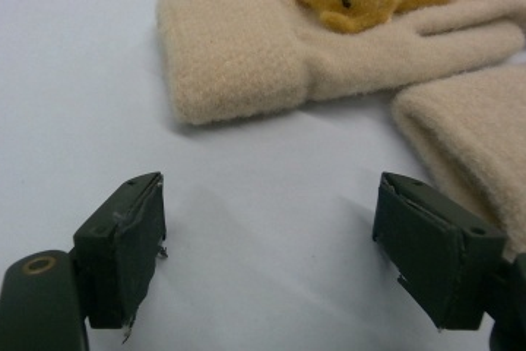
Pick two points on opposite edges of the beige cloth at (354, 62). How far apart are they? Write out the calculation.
Actual size ≈ 13.9 cm
Edge pixels: (164, 62), (496, 62)
Apparent size = 496 − 164 = 332 px
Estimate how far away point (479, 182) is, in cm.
9.7
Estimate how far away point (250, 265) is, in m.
0.104
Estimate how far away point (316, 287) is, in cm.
10.2
